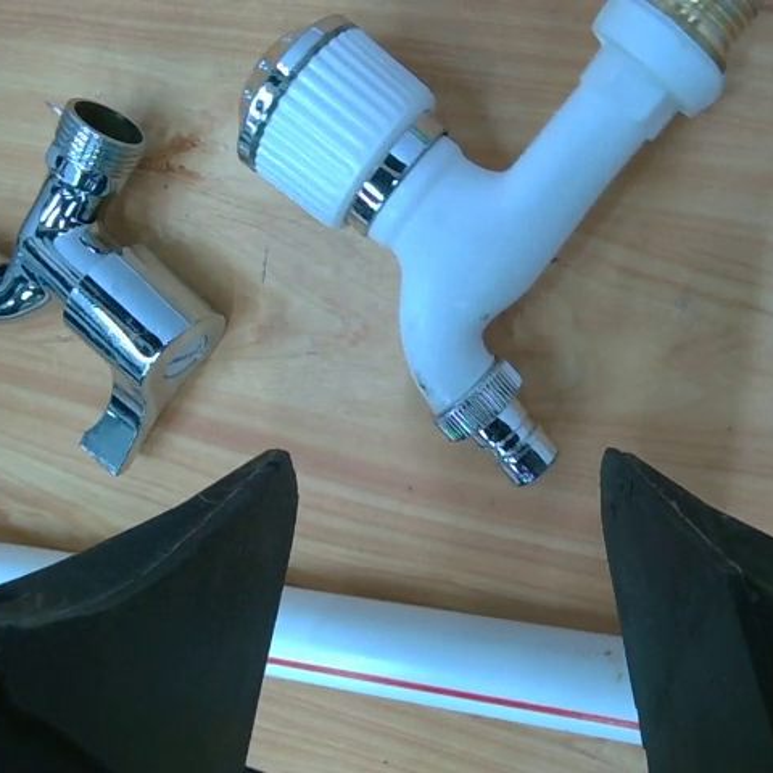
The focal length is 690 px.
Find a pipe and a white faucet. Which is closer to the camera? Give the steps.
Pipe: at (519, 672), depth: about 17.5 cm
White faucet: at (343, 140), depth: about 13.6 cm
Depths: 13.6 < 17.5
Closer to the camera: white faucet
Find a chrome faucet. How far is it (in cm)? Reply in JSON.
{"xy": [136, 313], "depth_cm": 17.2}
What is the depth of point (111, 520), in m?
0.23
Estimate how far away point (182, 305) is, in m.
0.18
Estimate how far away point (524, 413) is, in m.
0.17
